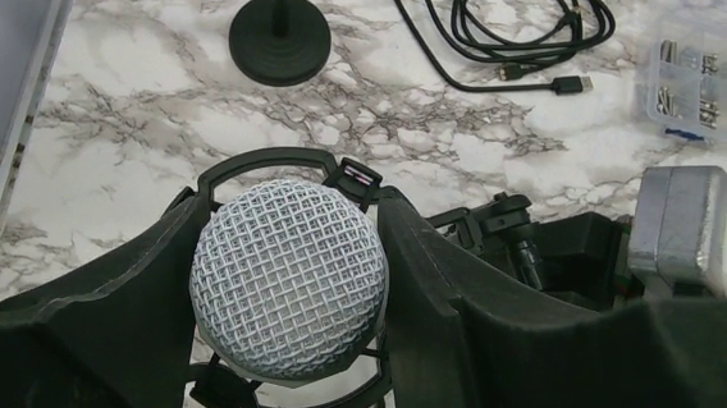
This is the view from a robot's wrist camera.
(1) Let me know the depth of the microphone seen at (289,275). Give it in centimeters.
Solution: Around 11cm.
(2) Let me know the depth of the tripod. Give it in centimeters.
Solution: Around 52cm.
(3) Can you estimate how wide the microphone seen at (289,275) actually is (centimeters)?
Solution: Around 4cm.
